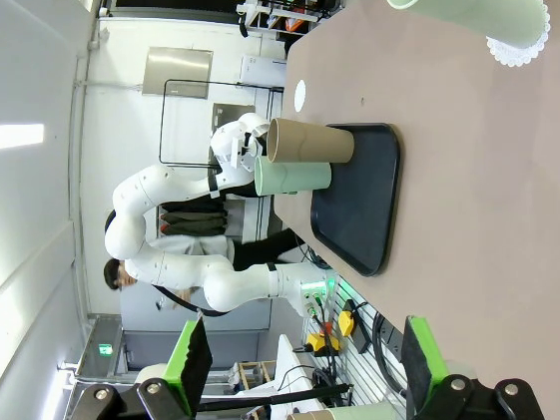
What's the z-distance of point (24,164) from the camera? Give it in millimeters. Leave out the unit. 2550
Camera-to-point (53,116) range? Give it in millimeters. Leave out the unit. 3067
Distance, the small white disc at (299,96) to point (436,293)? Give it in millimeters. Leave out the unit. 754
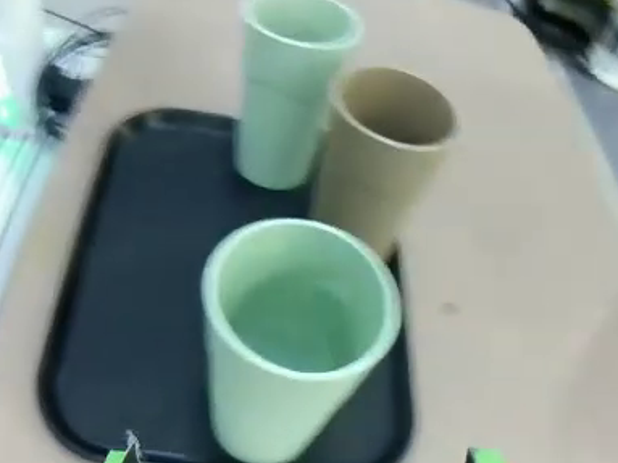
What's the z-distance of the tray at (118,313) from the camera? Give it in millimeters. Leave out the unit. 410
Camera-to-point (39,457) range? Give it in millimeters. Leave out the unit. 332
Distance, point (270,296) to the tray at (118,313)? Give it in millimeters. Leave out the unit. 149
